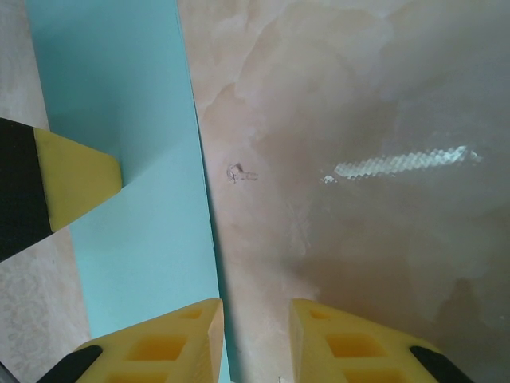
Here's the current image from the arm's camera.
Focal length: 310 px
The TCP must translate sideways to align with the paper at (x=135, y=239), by 6.3 cm left.
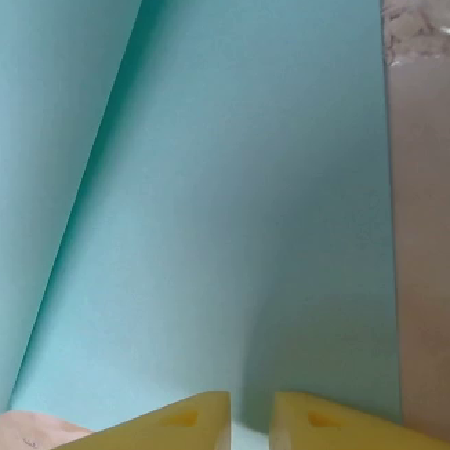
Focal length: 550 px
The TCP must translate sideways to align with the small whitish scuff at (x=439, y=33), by 2.1 cm right.
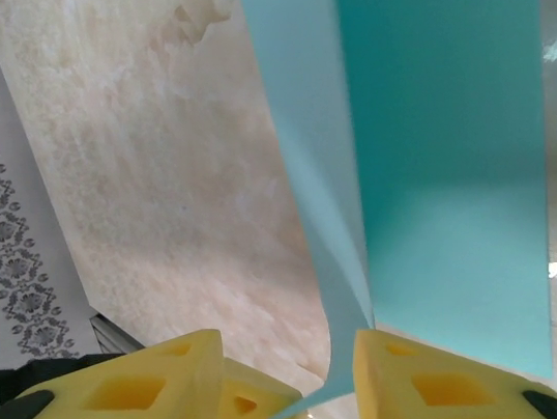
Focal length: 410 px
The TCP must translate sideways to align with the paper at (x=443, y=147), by 4.7 cm right.
